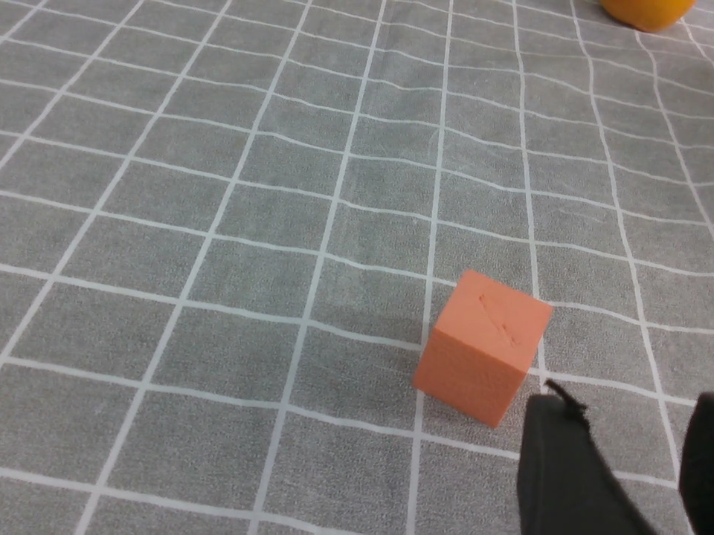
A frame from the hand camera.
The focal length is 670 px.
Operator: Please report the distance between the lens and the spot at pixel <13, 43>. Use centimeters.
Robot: Around 35.8 centimeters.
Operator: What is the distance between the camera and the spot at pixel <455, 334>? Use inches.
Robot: 8.5 inches from the camera.
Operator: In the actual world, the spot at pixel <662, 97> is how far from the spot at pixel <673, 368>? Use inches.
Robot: Straight line: 9.7 inches.
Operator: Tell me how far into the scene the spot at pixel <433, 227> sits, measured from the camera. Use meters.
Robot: 0.310 meters from the camera.
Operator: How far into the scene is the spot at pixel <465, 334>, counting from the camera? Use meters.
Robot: 0.217 meters, roughly.
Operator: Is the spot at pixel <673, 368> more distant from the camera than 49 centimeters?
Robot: no
